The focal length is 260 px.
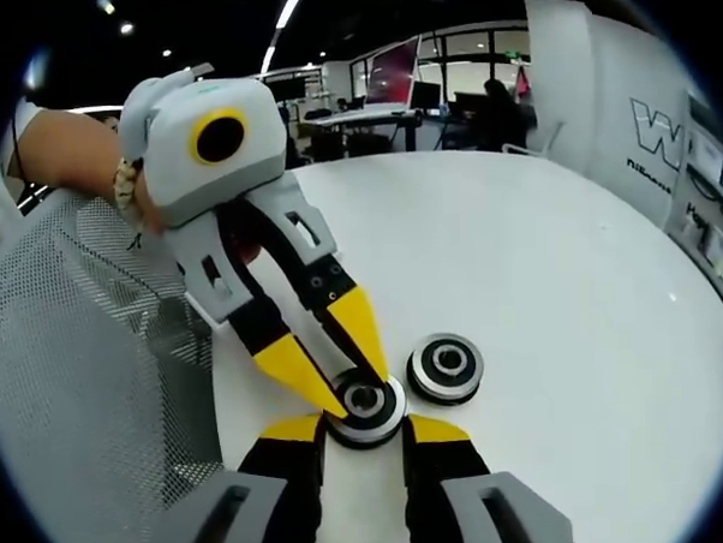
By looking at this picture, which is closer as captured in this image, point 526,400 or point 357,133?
point 526,400

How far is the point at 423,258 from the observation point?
23.3 cm

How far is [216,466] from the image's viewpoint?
9.3 centimetres

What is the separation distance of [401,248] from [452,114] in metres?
2.070

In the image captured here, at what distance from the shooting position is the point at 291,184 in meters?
0.135

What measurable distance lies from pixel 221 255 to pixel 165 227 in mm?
36

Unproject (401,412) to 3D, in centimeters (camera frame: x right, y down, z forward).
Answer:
(1.9, 6.8, 10.8)

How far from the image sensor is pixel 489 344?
15.3cm

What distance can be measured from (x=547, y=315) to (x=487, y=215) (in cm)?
18.0

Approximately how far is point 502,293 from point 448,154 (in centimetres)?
57.1

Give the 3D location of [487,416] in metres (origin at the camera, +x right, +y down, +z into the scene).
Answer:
(0.071, 0.080, 0.114)

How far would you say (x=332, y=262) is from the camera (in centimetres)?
12.5

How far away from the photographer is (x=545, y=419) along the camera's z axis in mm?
103

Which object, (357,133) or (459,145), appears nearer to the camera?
(459,145)

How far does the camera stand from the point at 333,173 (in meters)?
0.480

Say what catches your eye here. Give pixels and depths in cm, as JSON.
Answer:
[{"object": "wheel", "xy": [365, 406], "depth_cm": 11.0}]

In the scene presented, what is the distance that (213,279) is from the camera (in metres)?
0.106

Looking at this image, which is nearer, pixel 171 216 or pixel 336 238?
pixel 171 216
